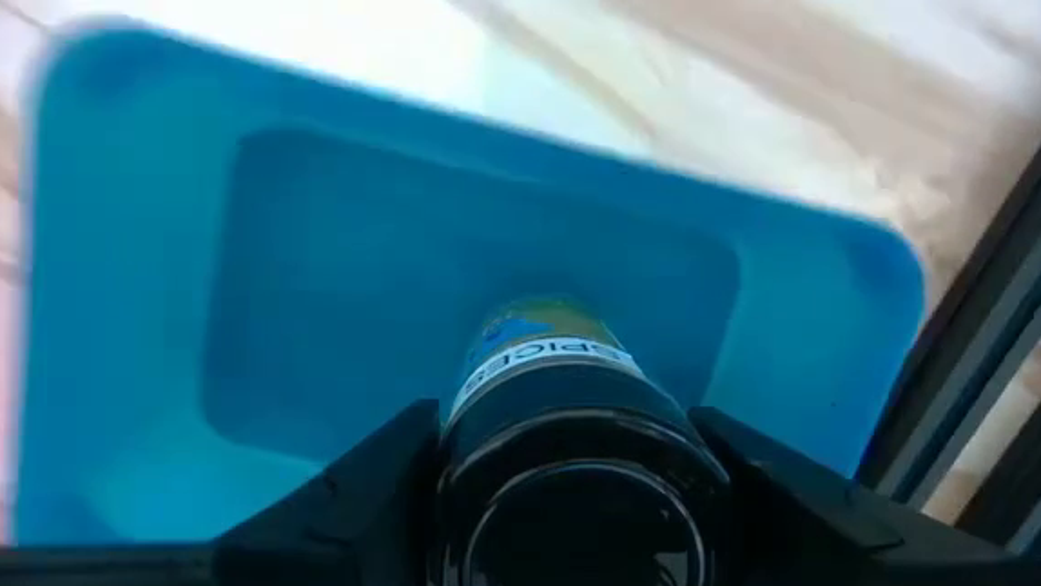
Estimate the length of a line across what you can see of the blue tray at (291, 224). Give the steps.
Actual span ≈ 29.1 cm
Edges: (31, 282), (917, 324)
Apparent span = √((917 − 31)² + (324 − 282)²) = 887 px
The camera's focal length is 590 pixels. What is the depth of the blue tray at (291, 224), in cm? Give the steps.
Distance from the camera = focal length × actual span / apparent span = 590 × 29.1 / 887 = 19.4 cm
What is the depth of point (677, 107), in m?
0.181
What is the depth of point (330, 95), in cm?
17.5
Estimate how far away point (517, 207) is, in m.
0.186
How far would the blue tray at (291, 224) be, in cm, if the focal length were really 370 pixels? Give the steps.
Distance from the camera = focal length × actual span / apparent span = 370 × 29.1 / 887 = 12.1 cm
